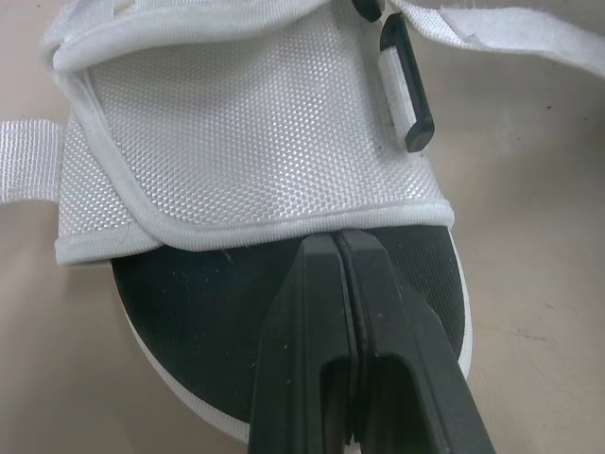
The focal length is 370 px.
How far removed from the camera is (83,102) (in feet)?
0.351

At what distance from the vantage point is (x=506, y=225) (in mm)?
135

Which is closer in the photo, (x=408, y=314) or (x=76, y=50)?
(x=408, y=314)

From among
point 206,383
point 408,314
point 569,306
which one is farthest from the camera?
point 569,306

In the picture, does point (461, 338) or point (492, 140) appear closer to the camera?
point (461, 338)

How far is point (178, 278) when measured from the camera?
9.7 cm

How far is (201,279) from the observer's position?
0.096 meters

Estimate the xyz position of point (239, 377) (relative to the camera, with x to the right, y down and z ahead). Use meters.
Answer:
(-0.015, 0.035, 0.087)

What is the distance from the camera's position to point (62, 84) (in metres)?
0.108

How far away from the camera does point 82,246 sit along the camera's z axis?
0.324 feet

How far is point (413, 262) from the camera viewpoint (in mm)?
96

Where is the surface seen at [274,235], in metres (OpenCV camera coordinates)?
(-0.007, 0.002, 0.094)

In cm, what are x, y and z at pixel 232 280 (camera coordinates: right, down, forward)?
(-1.8, 1.4, 9.5)

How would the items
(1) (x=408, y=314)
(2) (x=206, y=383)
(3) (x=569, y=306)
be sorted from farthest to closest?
1. (3) (x=569, y=306)
2. (2) (x=206, y=383)
3. (1) (x=408, y=314)

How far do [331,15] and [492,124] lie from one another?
86mm

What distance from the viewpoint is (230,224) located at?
95mm

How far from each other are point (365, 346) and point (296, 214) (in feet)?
0.147

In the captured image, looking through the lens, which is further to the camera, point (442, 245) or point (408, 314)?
point (442, 245)

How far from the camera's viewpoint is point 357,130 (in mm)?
104

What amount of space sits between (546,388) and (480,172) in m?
0.078

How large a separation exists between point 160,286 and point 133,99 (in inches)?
2.17

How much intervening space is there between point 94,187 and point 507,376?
132 mm
